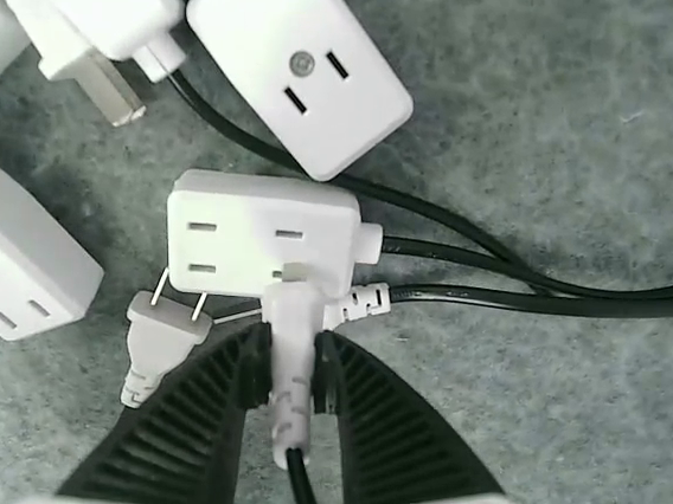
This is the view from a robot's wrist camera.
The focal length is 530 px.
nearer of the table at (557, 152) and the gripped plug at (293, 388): the gripped plug
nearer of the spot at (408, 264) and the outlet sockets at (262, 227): the outlet sockets at (262, 227)
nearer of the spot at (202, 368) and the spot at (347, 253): the spot at (202, 368)
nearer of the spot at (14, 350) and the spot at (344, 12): the spot at (344, 12)
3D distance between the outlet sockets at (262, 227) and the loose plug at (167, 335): 4.8cm
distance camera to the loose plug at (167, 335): 16.0cm
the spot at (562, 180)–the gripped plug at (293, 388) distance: 9.3cm
